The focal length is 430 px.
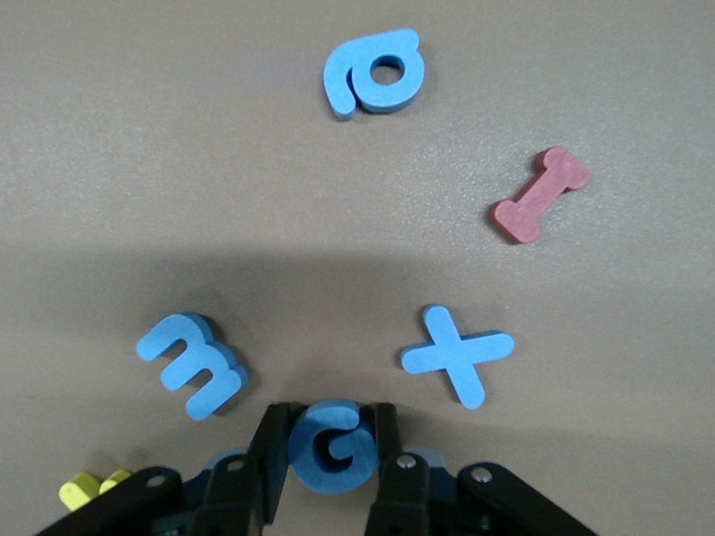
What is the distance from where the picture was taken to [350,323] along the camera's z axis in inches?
5.99

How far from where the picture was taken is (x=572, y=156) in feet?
0.447

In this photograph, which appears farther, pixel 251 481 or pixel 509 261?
pixel 509 261

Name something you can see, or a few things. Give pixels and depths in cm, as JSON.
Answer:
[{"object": "blue letter", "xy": [331, 447], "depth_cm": 14.8}, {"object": "dark red letter", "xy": [541, 195], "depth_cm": 13.7}]

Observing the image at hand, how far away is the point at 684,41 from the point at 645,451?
137mm

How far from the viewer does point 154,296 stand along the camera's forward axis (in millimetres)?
156

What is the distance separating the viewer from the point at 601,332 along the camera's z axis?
5.77 inches

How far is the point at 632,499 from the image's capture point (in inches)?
5.89

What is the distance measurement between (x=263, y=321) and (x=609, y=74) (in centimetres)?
14.3

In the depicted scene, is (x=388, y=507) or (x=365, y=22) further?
(x=365, y=22)

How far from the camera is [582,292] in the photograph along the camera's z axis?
5.75 inches

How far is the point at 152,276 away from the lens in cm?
15.6

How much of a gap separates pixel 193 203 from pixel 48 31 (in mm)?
80

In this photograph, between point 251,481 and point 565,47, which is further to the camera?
point 565,47

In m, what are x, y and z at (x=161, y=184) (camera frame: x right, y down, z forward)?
(-0.071, -0.030, 0.153)

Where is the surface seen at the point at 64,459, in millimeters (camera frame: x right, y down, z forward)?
(-113, 72, 163)

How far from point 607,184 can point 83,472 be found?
8.50 inches

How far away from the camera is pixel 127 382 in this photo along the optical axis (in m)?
0.159
